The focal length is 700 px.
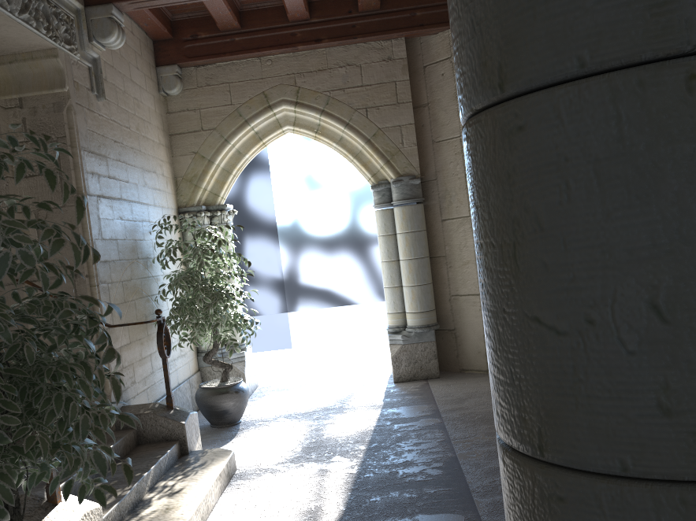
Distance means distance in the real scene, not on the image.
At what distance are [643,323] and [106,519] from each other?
2.99 meters

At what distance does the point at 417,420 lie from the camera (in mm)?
4690

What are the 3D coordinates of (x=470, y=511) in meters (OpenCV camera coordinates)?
(0.54, 1.10, 3.04)

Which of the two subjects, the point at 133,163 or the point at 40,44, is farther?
the point at 133,163

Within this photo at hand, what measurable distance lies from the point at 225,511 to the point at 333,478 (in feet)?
2.02

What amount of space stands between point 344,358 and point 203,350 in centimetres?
209

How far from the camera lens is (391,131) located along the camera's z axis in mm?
6026

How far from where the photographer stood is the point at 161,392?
16.5 ft

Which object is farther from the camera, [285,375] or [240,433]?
[285,375]

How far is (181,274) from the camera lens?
525 cm

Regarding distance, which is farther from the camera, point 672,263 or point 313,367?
point 313,367

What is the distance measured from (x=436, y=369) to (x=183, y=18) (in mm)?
3681

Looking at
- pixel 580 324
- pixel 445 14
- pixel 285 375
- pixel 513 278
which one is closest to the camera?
pixel 580 324

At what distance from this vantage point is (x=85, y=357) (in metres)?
2.15

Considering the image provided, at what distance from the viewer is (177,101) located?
6078 millimetres

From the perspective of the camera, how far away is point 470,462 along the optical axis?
3700 millimetres

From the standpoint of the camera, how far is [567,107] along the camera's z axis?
406 millimetres

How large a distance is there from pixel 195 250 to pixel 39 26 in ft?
5.93

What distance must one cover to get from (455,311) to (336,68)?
2349 millimetres

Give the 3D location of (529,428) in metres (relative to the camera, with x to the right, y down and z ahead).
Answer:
(0.12, 0.11, 0.45)

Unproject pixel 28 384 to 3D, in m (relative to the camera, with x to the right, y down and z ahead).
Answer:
(-0.84, 0.33, 1.81)

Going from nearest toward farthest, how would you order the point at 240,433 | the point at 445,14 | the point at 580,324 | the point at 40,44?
1. the point at 580,324
2. the point at 40,44
3. the point at 240,433
4. the point at 445,14

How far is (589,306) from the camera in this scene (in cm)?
41
